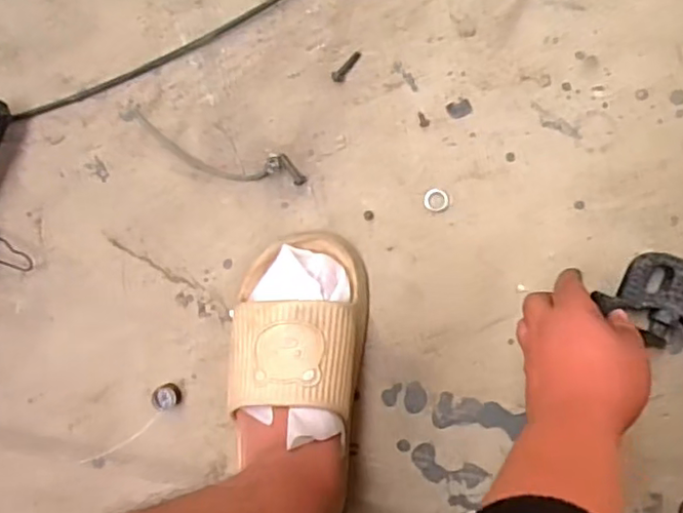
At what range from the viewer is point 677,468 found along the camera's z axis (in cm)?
57.5

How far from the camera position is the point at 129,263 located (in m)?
0.618

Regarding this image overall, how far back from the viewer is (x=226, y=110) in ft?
1.972

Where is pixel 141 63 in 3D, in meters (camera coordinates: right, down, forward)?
(-0.192, -0.185, 0.608)

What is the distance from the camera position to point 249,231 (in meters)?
0.603

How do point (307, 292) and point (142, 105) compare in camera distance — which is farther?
point (142, 105)

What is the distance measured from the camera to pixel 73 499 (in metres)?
0.624

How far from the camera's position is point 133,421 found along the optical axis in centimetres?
61.6

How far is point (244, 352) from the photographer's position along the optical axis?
0.552 meters

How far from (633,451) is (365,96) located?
1.320 feet

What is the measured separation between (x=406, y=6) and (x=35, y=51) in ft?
1.187

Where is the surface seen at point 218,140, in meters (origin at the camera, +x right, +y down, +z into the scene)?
(-0.116, -0.110, 0.603)

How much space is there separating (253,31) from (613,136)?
34.3 centimetres

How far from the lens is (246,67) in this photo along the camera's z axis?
0.595 metres

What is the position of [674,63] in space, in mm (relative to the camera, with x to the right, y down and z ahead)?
(295, -171, 563)

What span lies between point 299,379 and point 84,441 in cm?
25.6

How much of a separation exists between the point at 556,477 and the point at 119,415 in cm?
43.6

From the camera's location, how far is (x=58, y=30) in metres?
0.619

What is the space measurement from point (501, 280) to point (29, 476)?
1.655ft

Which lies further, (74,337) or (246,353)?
(74,337)

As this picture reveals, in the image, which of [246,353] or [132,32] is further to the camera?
[132,32]
